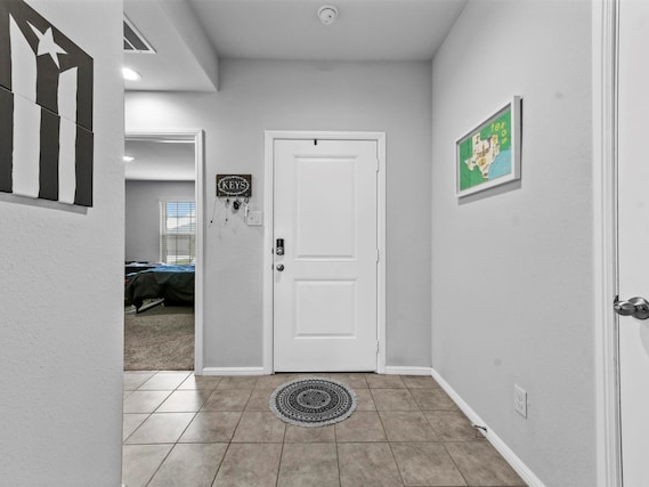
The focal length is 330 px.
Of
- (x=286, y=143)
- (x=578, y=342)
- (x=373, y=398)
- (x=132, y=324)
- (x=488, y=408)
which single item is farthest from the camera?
(x=132, y=324)

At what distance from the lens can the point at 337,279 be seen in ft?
8.76

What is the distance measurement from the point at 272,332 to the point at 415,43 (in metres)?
2.47

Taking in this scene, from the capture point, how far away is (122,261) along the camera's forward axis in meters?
1.25

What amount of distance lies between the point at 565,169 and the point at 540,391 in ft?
3.02

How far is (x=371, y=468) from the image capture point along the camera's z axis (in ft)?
5.09

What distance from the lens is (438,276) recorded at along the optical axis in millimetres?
2502

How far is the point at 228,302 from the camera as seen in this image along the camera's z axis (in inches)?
103

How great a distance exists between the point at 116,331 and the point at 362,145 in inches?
83.4

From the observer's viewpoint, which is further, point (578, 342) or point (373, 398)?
point (373, 398)

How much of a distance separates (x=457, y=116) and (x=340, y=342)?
188cm

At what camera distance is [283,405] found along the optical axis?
2.13 m

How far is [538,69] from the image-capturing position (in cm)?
140

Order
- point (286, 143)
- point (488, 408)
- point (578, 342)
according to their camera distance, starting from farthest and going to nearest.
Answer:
1. point (286, 143)
2. point (488, 408)
3. point (578, 342)

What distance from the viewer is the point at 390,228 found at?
265 centimetres

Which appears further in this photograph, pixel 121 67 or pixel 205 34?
pixel 205 34

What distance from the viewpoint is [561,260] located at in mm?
1264

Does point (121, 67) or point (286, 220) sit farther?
point (286, 220)

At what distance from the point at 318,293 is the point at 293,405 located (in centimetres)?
86

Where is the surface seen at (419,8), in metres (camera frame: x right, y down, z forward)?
(0.60, -1.50, 2.08)

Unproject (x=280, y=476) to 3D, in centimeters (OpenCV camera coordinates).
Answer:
(-21, 107, 150)

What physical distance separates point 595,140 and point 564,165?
0.54ft

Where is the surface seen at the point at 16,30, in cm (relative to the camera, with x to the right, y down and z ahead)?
(-75, -52, 79)
